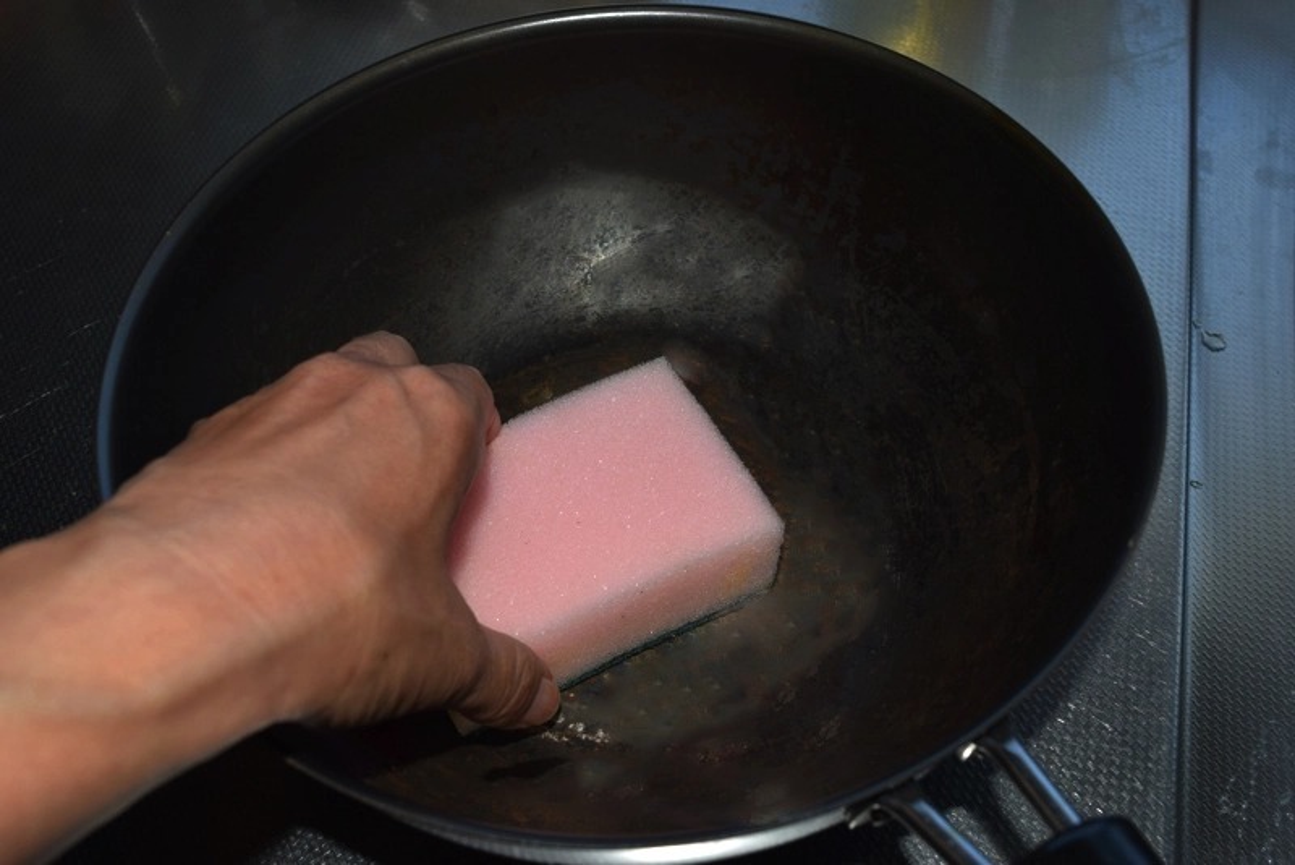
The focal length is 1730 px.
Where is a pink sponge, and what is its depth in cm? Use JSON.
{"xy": [612, 524], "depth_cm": 48.2}
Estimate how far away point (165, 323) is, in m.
0.437
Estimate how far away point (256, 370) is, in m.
0.472
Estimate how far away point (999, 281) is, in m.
0.469
